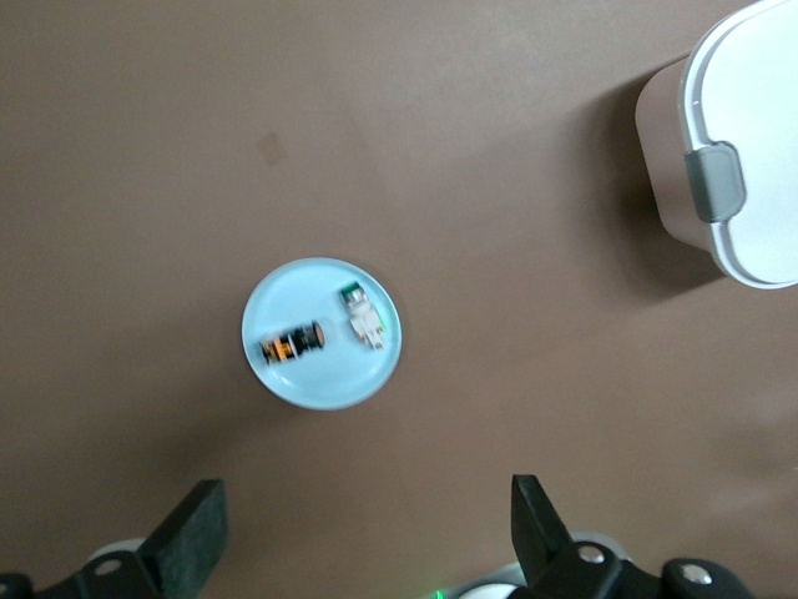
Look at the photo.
> check: width of the blue plate at (339, 374) < 45 centimeters?
Yes
> Find the distance between the blue plate at (339, 374) and the camera.
Approximately 59.5 centimeters
